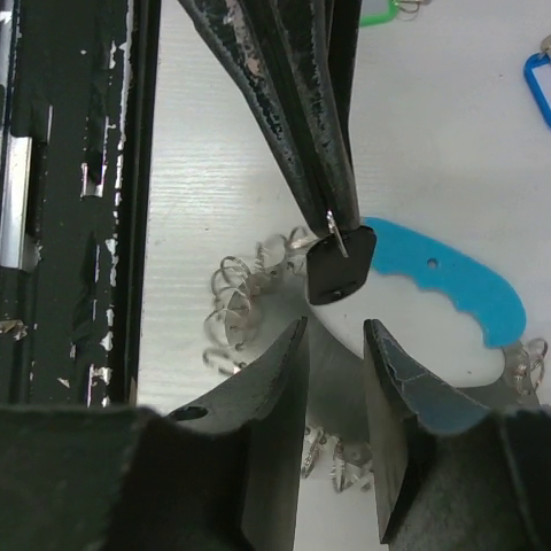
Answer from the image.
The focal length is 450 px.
- Suppose the light blue curved segment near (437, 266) doesn't move. Would the black tag have to travel farther from the camera or closer to the camera to reach it?
A) closer B) farther
- B)
- Moving the black tag toward the light blue curved segment: is that a move to the left or to the right in this view?
A) left B) right
- B)
- I'm curious, is the black tag narrower than 0.8 centimetres?
A) Yes B) No
- B)
